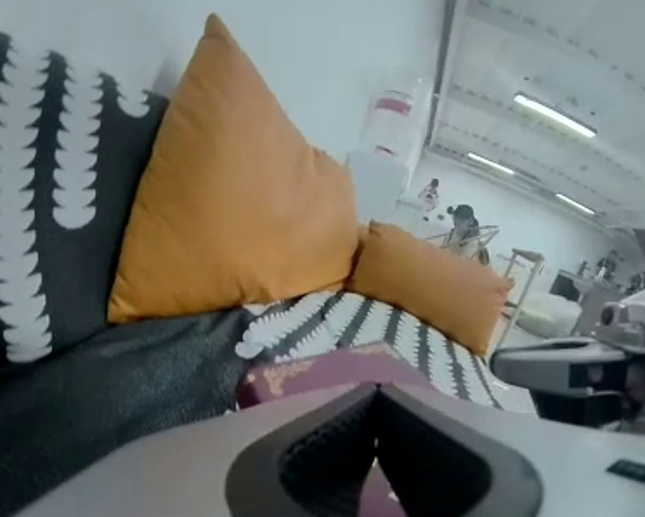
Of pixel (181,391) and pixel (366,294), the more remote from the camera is pixel (366,294).
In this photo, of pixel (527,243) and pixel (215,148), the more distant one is pixel (527,243).
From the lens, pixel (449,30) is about 203 cm away.
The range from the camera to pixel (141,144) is 28 cm.
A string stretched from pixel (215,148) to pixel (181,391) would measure 27 cm.
